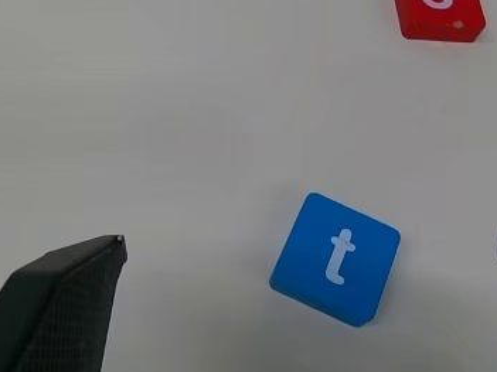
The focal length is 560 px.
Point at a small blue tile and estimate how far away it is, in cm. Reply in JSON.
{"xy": [336, 263], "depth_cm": 16.7}
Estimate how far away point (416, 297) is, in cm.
17.2
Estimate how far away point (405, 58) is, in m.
0.22
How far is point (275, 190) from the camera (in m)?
0.18
